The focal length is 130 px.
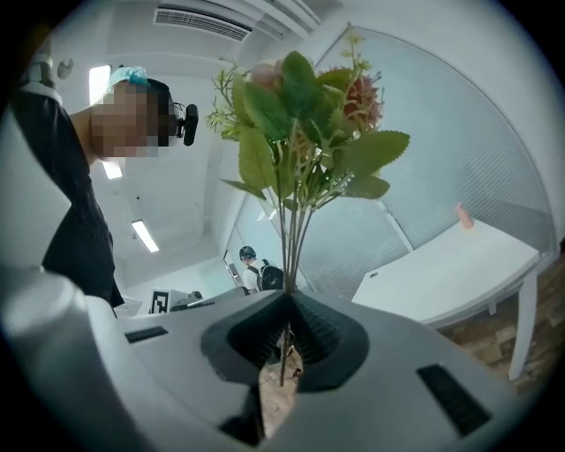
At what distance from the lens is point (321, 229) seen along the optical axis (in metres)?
1.167

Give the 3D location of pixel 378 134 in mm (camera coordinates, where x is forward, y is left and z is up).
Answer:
(81, -75, 72)

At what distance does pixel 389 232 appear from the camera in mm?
771

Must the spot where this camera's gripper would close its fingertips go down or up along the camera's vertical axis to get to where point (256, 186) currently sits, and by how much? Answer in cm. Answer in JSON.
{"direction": "up", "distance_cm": 8.5}

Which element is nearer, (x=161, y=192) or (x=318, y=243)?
(x=318, y=243)

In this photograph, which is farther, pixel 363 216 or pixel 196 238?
pixel 196 238

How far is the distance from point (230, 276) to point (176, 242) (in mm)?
1907

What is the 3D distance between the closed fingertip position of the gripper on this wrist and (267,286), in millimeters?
999

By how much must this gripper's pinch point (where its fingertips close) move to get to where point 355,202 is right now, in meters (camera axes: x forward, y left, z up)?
(0.802, -0.531, 0.218)

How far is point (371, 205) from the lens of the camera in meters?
0.831

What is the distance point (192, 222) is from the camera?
10.220 feet

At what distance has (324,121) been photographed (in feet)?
0.281

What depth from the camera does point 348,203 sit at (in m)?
0.948

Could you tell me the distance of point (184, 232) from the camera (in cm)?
317.4

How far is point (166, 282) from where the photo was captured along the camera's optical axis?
2.803 m

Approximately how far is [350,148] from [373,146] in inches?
0.76

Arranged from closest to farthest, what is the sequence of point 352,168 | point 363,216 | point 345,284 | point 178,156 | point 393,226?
point 352,168 < point 393,226 < point 363,216 < point 345,284 < point 178,156

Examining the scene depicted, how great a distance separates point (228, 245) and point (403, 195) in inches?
128.68

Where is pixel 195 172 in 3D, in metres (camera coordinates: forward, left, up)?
(2.185, 1.696, 1.003)

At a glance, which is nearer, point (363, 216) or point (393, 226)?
point (393, 226)

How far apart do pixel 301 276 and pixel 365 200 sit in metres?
1.048

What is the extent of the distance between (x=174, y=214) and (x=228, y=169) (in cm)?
174.8

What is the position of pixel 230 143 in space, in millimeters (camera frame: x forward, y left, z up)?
(1967, 903, 1382)

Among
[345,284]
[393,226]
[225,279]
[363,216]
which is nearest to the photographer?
[393,226]

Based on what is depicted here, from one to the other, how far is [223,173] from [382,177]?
8.316 ft

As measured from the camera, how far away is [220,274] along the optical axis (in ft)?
11.439

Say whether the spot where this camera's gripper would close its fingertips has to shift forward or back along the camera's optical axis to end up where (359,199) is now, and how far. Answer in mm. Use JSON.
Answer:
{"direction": "forward", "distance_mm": 773}
